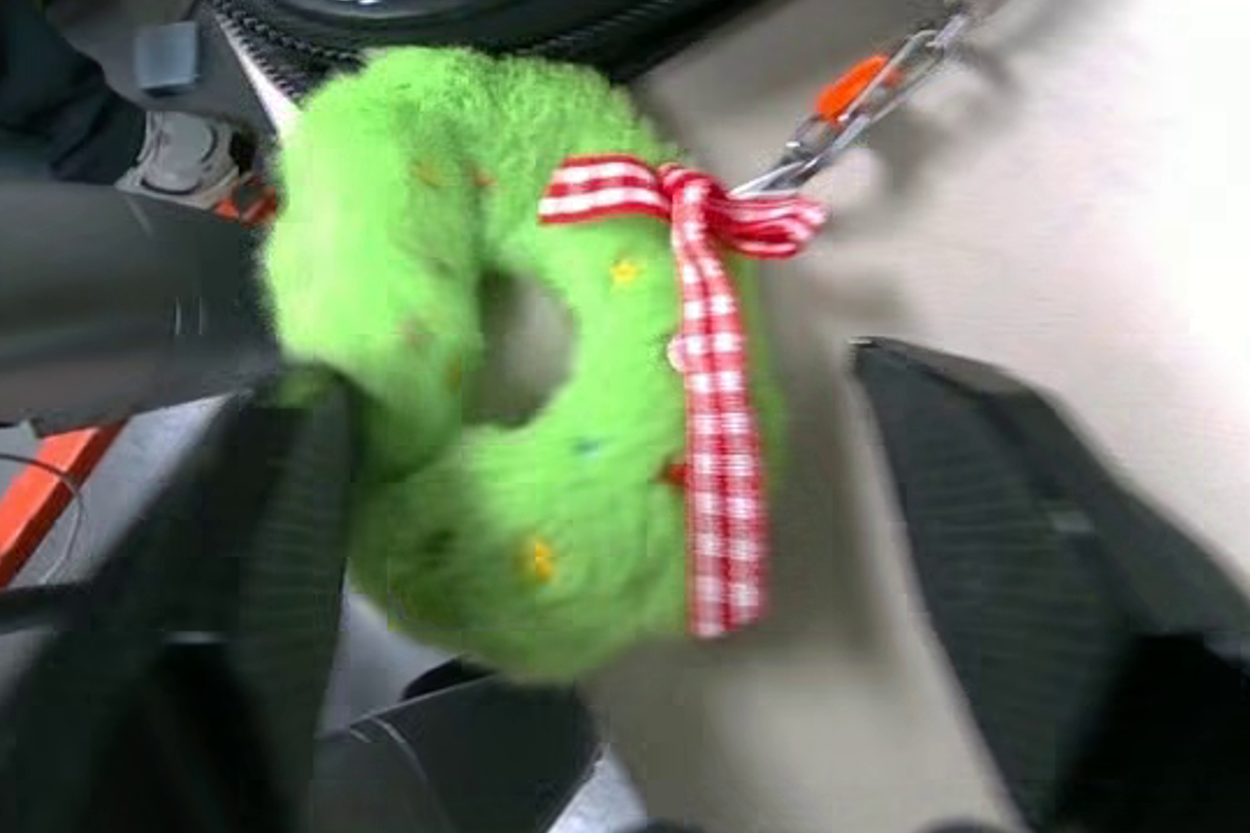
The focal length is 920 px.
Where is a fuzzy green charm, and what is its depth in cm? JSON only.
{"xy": [522, 551], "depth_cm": 9.6}
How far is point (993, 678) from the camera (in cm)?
7.8
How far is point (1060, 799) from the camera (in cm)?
7.0
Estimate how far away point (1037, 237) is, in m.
0.127
